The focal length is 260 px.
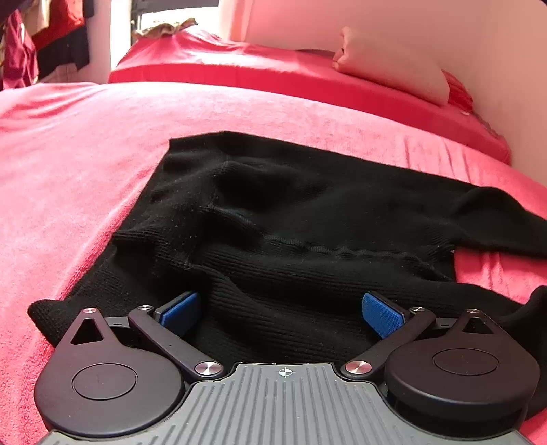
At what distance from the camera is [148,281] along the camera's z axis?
0.14 metres

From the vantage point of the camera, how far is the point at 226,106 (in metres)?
0.36

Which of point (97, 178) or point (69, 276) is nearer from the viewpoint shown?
point (69, 276)

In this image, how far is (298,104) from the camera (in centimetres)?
40.6

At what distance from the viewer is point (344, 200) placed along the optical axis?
22.4 cm

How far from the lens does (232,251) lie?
0.562ft

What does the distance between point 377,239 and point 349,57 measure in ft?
2.99

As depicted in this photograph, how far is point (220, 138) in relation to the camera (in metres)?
0.26

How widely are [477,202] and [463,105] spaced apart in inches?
50.42

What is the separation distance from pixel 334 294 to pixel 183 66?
3.039 feet

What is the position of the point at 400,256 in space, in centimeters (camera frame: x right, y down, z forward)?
(9.3, 2.1, 18.2)

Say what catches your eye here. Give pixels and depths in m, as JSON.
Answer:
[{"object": "white pillow", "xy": [393, 64], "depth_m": 0.780}, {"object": "red bedspread", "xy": [85, 164], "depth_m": 0.223}]

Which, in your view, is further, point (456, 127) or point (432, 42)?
point (432, 42)

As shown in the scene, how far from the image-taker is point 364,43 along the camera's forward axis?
29.85 inches

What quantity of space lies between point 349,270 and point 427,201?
15.9 centimetres

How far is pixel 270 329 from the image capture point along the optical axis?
12.7 centimetres

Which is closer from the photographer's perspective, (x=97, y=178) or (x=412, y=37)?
(x=97, y=178)

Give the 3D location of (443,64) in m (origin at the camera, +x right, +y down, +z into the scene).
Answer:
(1.031, -1.049, 1.100)
